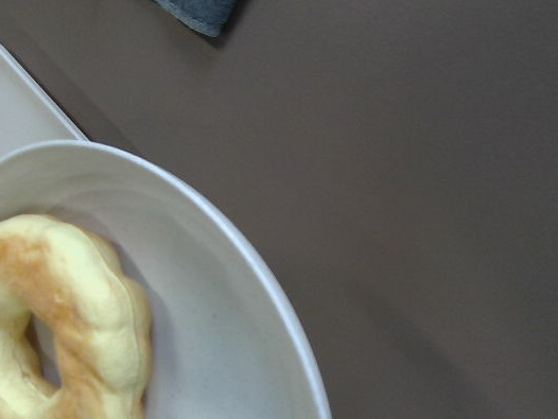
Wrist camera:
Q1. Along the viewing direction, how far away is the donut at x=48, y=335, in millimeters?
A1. 193

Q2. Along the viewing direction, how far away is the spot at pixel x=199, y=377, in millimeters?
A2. 183

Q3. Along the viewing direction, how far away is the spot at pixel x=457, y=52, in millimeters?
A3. 228

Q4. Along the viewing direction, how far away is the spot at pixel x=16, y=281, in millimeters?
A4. 179

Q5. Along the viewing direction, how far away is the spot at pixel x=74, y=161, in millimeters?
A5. 175

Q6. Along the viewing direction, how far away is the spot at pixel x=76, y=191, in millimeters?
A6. 183

